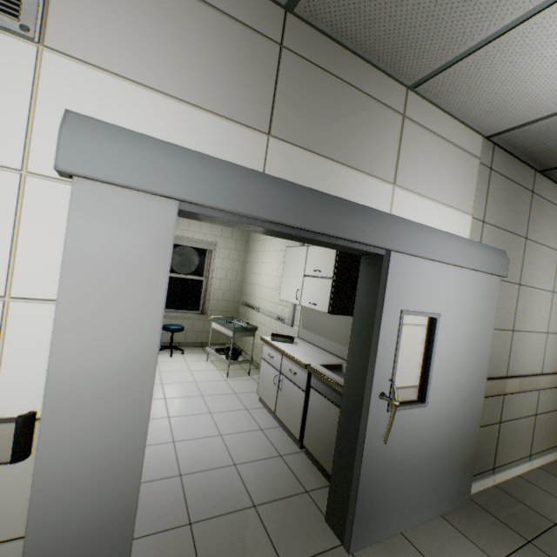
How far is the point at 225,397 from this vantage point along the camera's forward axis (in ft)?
13.3

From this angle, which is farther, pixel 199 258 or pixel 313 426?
pixel 199 258

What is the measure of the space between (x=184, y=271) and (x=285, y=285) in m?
3.24

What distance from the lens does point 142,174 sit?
116cm

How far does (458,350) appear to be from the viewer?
7.72 ft

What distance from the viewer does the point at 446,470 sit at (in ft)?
7.85

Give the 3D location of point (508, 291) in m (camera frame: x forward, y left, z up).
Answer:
(2.83, -2.34, -0.14)

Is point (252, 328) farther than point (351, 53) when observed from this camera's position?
Yes

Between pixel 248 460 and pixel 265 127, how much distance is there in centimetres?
291

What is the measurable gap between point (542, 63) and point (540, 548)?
3.48 m

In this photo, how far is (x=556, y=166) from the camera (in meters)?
2.74

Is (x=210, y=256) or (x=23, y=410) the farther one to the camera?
(x=210, y=256)

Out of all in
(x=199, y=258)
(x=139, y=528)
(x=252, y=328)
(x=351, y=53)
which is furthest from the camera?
(x=199, y=258)

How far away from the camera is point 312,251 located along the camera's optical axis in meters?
3.53

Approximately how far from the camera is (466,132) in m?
2.34

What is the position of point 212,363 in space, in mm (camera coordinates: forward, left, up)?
(5430, 1281, -1654)

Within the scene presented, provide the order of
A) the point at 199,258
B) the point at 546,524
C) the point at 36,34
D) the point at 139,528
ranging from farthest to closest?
the point at 199,258 > the point at 546,524 > the point at 139,528 > the point at 36,34

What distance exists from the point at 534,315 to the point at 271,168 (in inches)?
136

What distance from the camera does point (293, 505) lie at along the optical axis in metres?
2.29

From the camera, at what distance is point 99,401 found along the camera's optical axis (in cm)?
119

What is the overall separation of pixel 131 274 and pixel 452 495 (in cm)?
317

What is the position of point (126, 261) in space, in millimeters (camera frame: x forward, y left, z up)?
(1200, 654, 73)

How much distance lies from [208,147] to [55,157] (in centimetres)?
64
